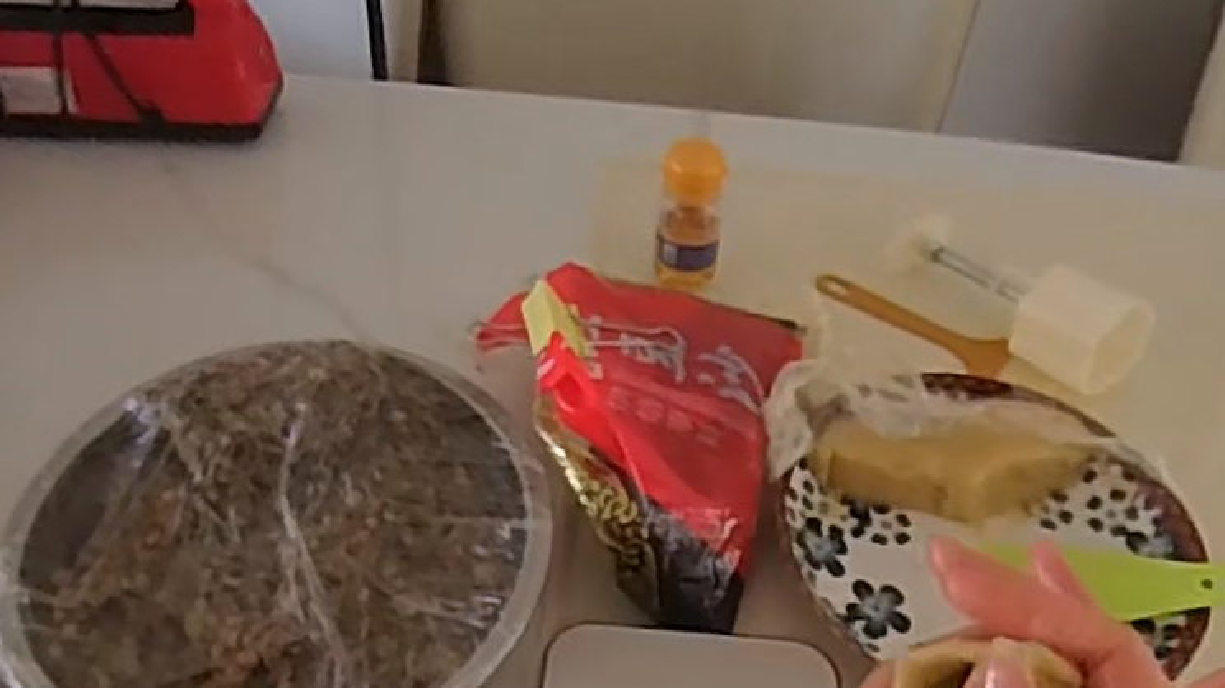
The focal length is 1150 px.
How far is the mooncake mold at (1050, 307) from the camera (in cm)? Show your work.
Opposite edges: (894, 248), (1141, 357)
True size ≈ 15.7 cm
Size in pixels = sqrt((1141 - 894)^2 + (357 - 248)^2) = 270 px
Depth = focal length * true size / size in pixels = 1150 * 15.7 / 270 = 66.9 cm
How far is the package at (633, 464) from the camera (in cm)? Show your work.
Opposite edges: (736, 309), (658, 624)
True size ≈ 15.5 cm
Size in pixels = sqrt((736 - 658)^2 + (624 - 309)^2) = 325 px
Depth = focal length * true size / size in pixels = 1150 * 15.5 / 325 = 54.8 cm
